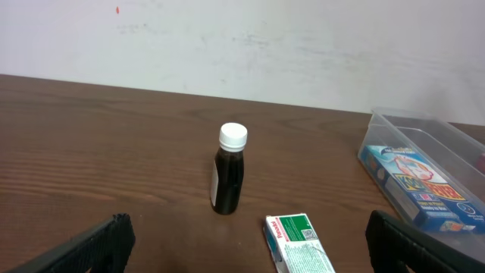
**If the gripper moves 20 cm in the direction it points, is it still short of the box at (298, 254), or not?
Options: No | Yes**
No

**What's the distance from the claw tips to the bottle at (228, 173)?
Options: 18.2 cm | 9.2 cm**
18.2 cm

**Gripper frame: the box at (298, 254)'s up/down offset from the tool axis?
Options: 13.7 cm down | 13.7 cm up**
13.7 cm down

**How close are the fingertips to the white cap at (233, 136), distance-wise?
Options: 31.2 cm | 16.7 cm**
16.7 cm

**Is the box at (298, 254) further left than the gripper is?
Options: No | Yes**
No

